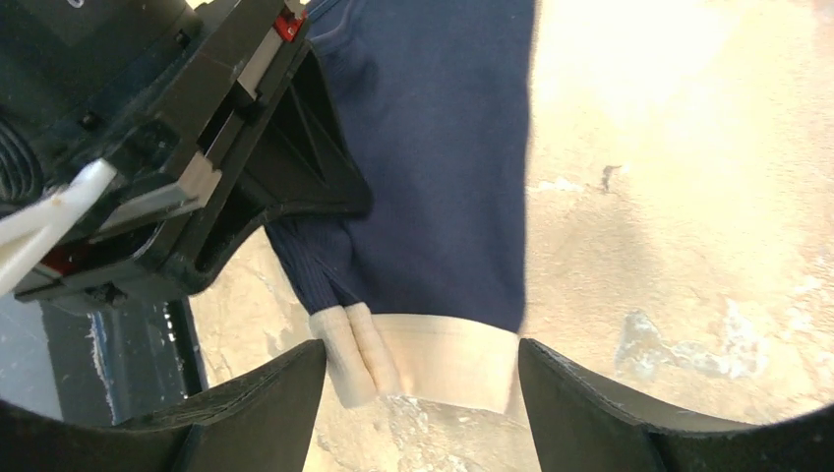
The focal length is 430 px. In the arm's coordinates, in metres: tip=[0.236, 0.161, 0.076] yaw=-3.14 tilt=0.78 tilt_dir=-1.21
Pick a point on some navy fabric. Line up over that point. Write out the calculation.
Navy fabric: pixel (427, 59)
Spot straight below the gripper: (459, 315)
Gap right in the picture ~ -0.020 m
Gap up in the picture ~ 0.128 m
Picture right, in the arm's axes = (cos(yaw), sin(yaw)) = (cos(-3.14), sin(-3.14)) = (-1.000, -0.002)
Picture up, in the arm's axes = (-sin(yaw), cos(yaw)) = (0.002, -1.000)
Move = gap right * picture right + gap up * picture up = -0.020 * (-1.000, -0.002) + 0.128 * (0.002, -1.000) = (0.020, -0.128) m
Goal = tip + move = (0.236, 0.161) + (0.020, -0.128) = (0.256, 0.033) m
Length of the move = sqrt(0.020**2 + (-0.128)**2) = 0.130 m
Lined up before the move (within 0.02 m)? 0.130 >= 0.02, so no
